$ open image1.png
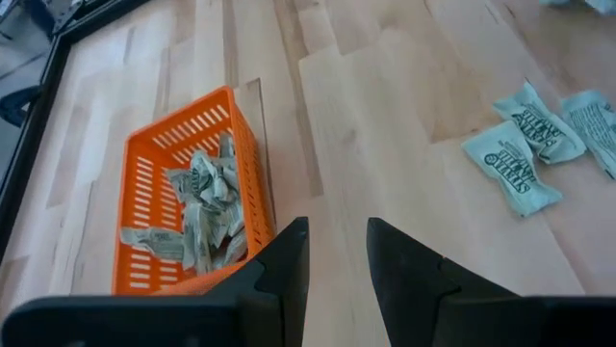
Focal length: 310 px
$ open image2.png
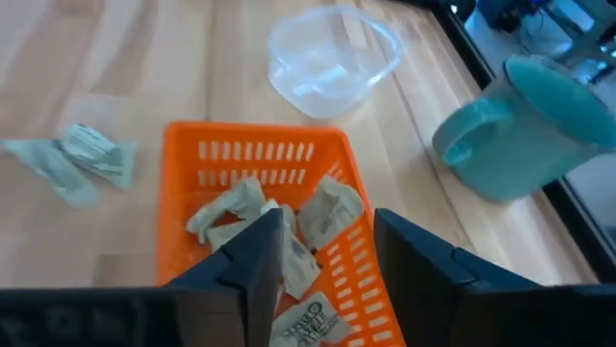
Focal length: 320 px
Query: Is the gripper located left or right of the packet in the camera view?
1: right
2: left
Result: 1
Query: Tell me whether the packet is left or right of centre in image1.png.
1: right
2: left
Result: 1
